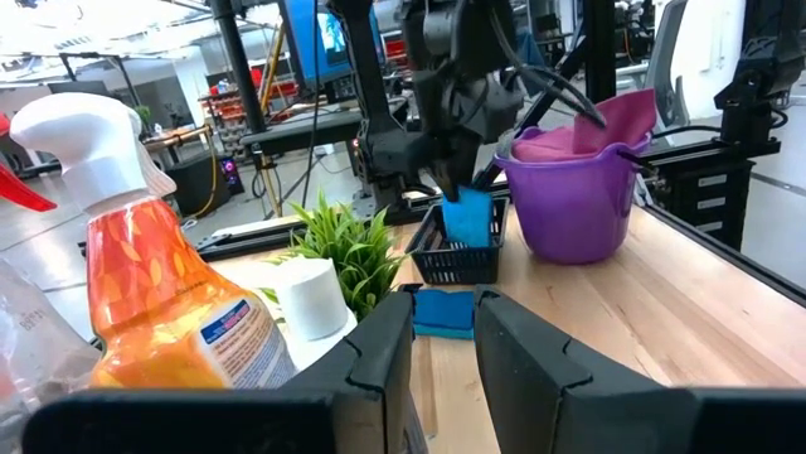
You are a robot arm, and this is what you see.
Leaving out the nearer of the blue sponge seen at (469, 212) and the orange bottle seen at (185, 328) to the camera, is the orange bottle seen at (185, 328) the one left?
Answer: no
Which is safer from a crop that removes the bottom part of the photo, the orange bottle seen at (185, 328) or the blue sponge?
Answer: the blue sponge
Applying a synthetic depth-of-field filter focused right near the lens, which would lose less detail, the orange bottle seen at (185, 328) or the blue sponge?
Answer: the orange bottle
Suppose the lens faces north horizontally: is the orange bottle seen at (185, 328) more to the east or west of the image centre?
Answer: west
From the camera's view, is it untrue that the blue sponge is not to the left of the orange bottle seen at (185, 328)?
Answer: no
